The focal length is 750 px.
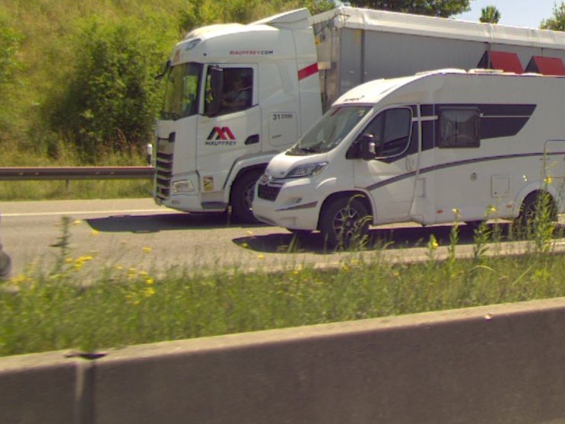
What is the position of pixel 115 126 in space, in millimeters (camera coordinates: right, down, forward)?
(-4865, -2518, 24002)

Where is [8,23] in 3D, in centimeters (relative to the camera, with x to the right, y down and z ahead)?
(-967, -665, 2923)

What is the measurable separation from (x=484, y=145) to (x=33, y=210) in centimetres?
937

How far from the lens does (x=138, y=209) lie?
1529 cm

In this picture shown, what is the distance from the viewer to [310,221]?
10992 millimetres

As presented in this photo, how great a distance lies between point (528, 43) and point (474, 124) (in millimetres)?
5209

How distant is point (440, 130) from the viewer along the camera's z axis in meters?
11.3

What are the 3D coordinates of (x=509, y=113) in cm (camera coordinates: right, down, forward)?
(369, -154, 1178)

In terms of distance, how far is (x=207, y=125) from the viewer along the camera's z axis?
44.9 ft

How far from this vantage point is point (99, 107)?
2398 cm

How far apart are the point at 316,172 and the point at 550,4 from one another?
32749 mm

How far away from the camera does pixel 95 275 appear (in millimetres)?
8662

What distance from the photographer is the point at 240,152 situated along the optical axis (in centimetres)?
1397

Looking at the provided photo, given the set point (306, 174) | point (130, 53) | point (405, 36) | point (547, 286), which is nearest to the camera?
point (547, 286)

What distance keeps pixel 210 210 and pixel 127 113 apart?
9.66m

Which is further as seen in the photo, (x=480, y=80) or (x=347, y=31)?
(x=347, y=31)

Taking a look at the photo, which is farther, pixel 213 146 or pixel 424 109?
pixel 213 146

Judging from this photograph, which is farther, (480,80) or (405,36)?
(405,36)

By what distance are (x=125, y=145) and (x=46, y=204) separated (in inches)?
823

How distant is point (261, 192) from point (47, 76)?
16.3 metres

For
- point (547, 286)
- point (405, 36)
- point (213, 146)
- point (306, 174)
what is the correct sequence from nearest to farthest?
point (547, 286)
point (306, 174)
point (213, 146)
point (405, 36)

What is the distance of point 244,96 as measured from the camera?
46.1 feet

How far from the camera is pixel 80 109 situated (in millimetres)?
23484
